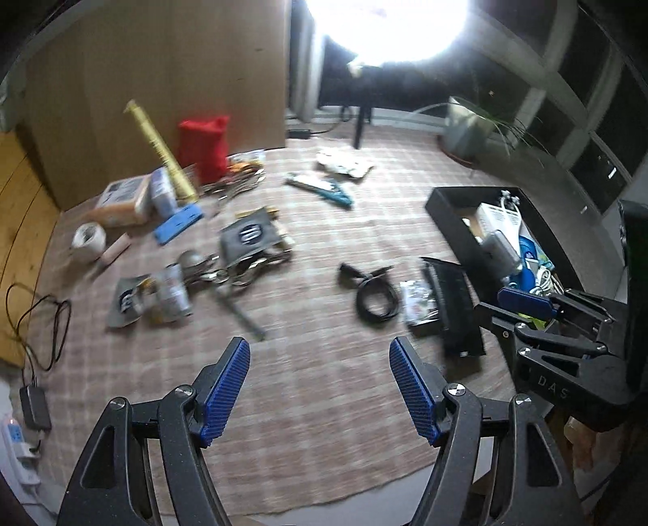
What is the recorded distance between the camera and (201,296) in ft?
0.891

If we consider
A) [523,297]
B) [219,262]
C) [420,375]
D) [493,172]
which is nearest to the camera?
[420,375]

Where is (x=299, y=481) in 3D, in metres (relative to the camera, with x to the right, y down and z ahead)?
(-0.022, 0.212, 0.184)

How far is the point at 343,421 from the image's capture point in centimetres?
22.2

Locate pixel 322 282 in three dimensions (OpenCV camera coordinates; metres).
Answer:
(0.002, 0.013, 0.300)

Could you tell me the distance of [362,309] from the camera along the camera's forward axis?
0.928 ft

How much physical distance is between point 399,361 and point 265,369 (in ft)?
0.586

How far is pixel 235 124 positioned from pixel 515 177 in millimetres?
763

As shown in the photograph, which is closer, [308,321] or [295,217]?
[308,321]

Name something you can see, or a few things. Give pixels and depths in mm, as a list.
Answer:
- checked mat (325, 251): 323 mm

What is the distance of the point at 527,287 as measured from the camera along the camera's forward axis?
0.275m

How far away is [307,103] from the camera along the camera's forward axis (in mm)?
483

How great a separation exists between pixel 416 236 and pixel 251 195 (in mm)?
260

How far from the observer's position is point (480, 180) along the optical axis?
18.91 inches

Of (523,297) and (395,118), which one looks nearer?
(523,297)

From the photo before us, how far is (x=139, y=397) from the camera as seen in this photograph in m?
0.198

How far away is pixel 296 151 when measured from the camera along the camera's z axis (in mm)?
435

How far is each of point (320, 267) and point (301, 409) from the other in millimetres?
168
